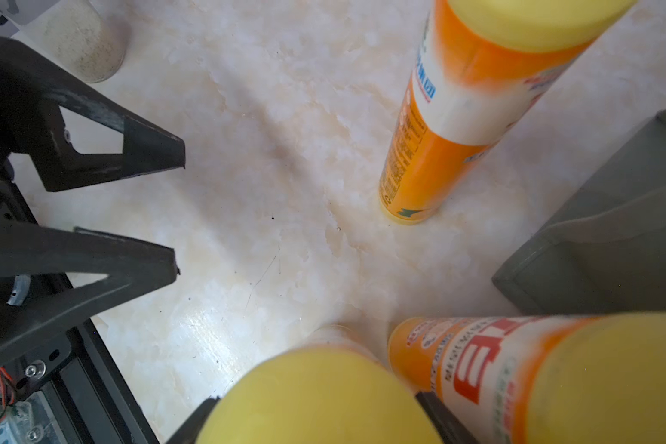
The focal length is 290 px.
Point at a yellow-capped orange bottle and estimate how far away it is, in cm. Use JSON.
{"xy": [497, 49], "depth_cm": 8.6}
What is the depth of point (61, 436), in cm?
25.1
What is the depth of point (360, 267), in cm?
25.9
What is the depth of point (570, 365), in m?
0.062
